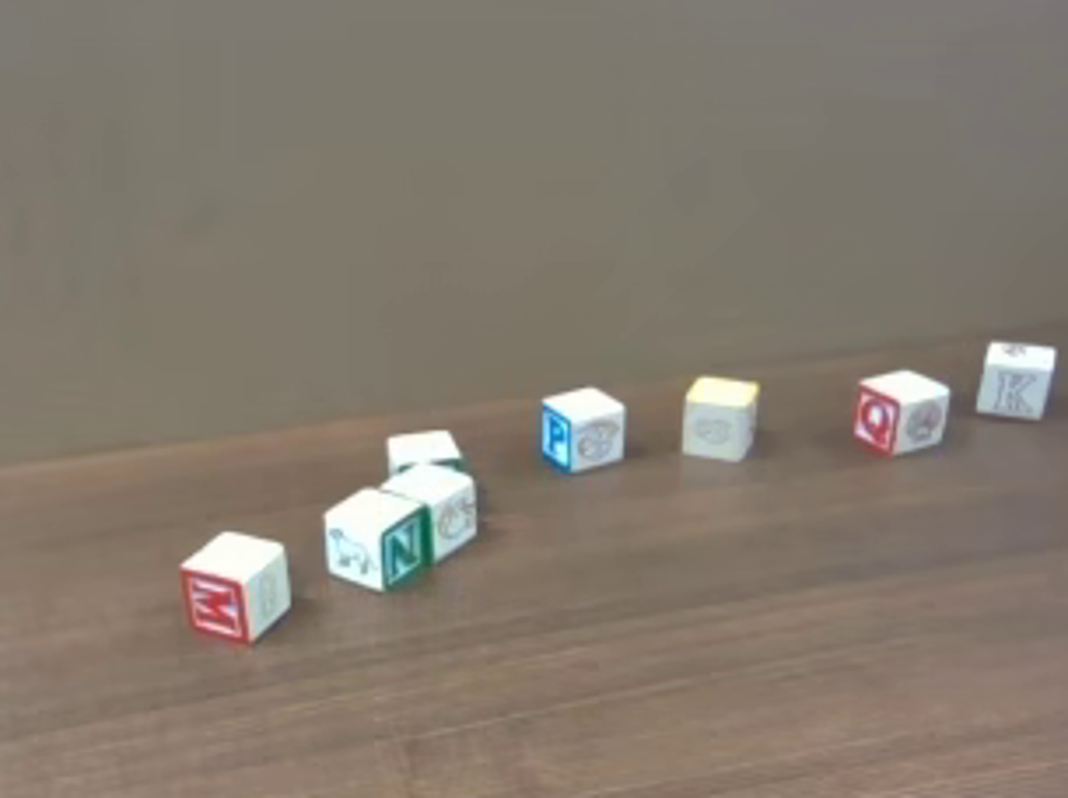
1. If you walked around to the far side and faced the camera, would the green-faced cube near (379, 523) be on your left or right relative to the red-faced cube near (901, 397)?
Right.
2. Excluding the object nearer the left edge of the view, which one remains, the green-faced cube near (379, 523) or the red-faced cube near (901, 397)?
The red-faced cube.
